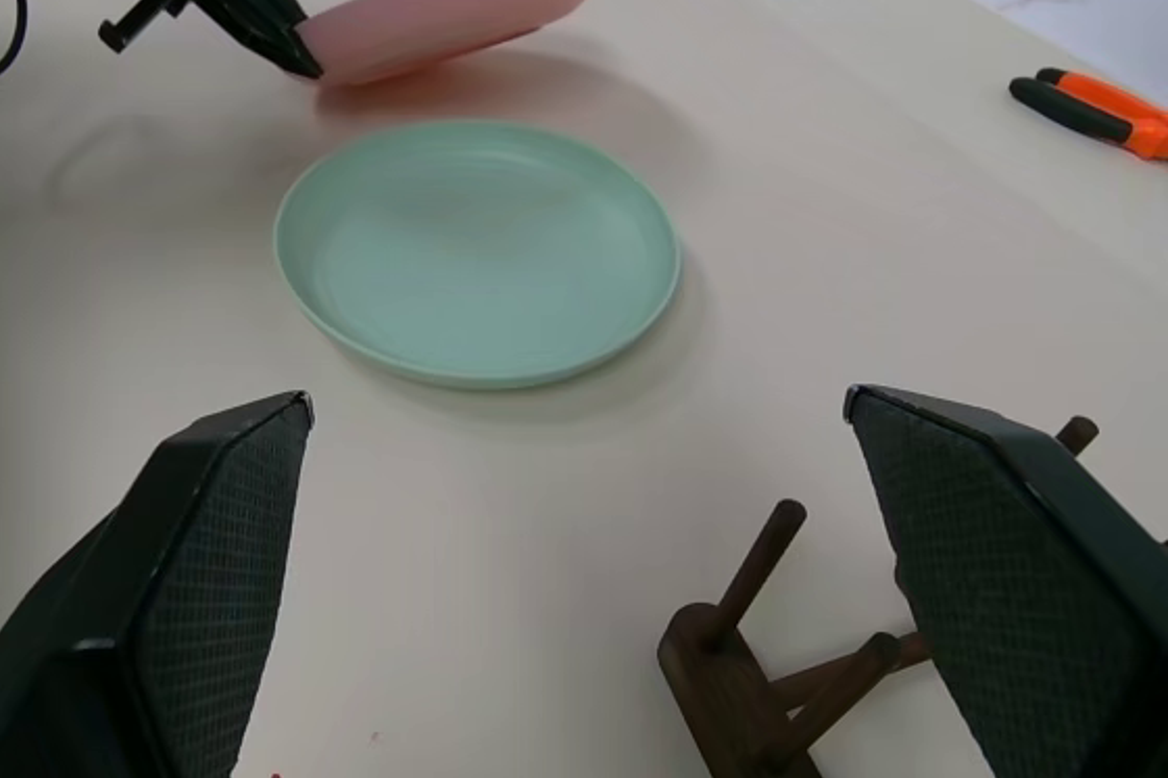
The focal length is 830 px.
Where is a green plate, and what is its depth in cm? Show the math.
Position in the image: (497, 255)
Endpoints: (276, 254), (680, 254)
Size in pixels = 680 - 276 = 404 px
Actual size: about 18.8 cm
Depth = focal length * actual size / size in pixels = 830 * 18.8 / 404 = 38.6 cm
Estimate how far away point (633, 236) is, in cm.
41.5
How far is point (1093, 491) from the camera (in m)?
0.071
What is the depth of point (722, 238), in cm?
42.1
